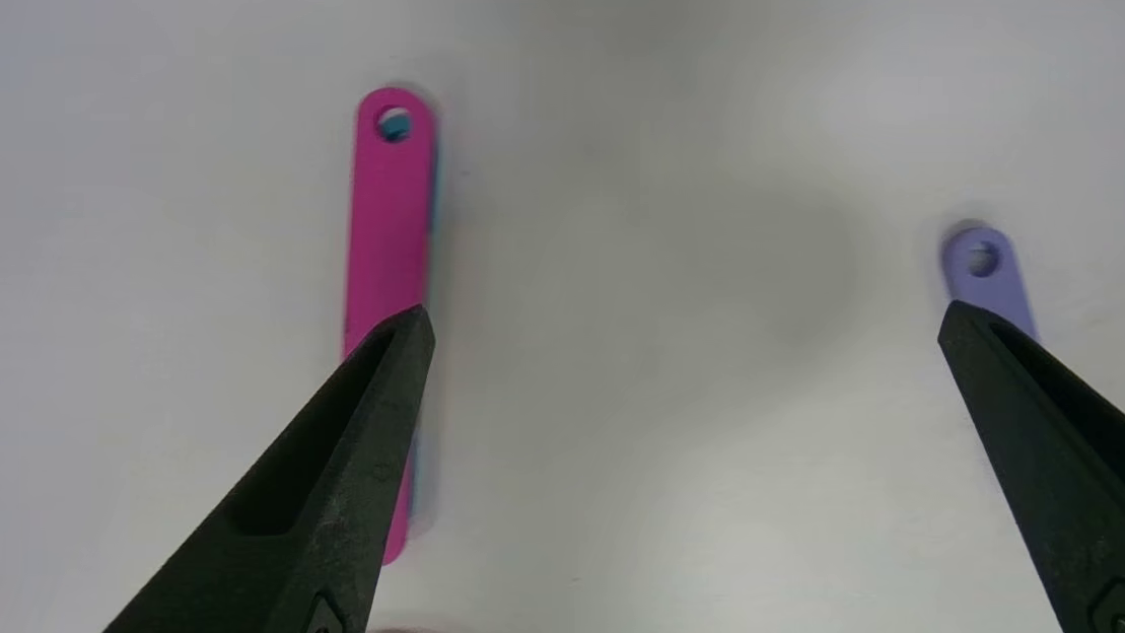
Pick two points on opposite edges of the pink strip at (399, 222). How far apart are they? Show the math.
Actual span: about 2.0 cm
Opposite edges: (351, 220), (429, 224)
Span in pixels = sqrt((429 - 351)^2 + (224 - 220)^2) = 78 px
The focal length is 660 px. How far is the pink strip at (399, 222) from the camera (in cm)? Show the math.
Distance = focal length * actual span / span in pixels = 660 * 2.0 / 78 = 16.9 cm
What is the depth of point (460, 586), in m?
0.199
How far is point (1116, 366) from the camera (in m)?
0.191
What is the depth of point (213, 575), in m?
0.068
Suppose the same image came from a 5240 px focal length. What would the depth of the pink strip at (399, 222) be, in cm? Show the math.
Distance = focal length * actual span / span in pixels = 5240 * 2.0 / 78 = 134.4 cm
